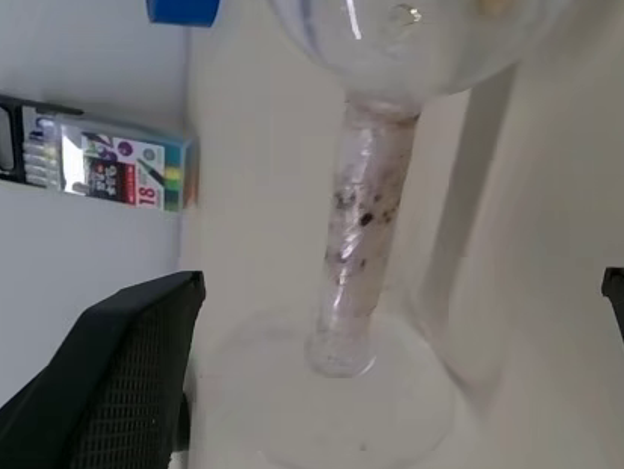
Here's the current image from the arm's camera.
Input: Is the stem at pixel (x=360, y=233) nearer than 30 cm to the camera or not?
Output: Yes.
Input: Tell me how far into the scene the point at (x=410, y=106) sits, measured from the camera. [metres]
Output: 0.114 m.
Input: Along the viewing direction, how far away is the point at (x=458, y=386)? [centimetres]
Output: 15.8 cm.
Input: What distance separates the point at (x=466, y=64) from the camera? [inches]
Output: 3.8 in.
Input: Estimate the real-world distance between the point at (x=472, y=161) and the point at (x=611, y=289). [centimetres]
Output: 5.6 cm.
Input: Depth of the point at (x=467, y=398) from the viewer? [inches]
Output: 6.1 in.
